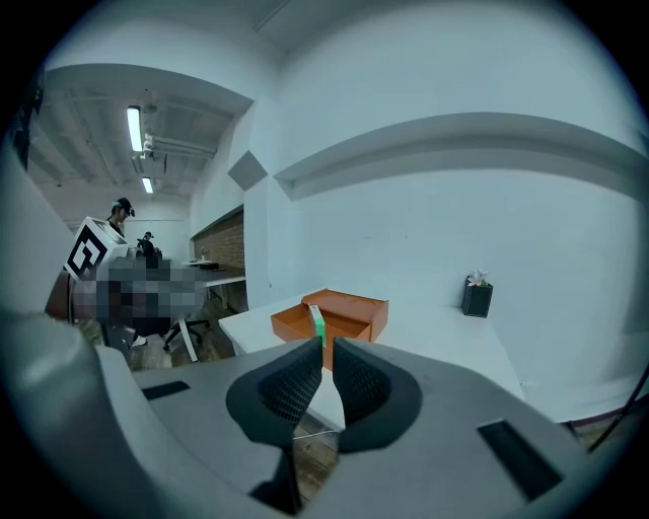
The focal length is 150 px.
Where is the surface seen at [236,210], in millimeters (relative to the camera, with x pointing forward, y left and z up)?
(1759, 1144, 646)

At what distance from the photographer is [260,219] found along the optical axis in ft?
3.77

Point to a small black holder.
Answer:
(478,297)

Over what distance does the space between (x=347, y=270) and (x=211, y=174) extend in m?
3.44

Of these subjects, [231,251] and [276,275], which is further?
[231,251]

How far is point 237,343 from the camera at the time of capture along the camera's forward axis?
40.2 cm

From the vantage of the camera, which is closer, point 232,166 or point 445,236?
point 445,236

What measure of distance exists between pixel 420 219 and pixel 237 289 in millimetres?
2499

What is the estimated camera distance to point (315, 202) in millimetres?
1052

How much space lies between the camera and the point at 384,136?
624 mm

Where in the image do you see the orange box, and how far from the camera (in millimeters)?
(351, 313), 459 millimeters

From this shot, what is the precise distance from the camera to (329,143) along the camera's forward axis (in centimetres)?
74.7

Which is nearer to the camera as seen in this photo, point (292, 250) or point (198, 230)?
point (292, 250)

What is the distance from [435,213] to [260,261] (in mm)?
1224

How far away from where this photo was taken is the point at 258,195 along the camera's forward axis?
45.64 inches

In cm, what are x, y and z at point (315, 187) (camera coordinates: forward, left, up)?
(104.4, 7.2, 53.2)

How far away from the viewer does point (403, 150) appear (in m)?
0.68

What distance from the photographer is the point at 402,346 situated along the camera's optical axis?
15.10 inches

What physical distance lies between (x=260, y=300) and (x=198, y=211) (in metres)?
3.86
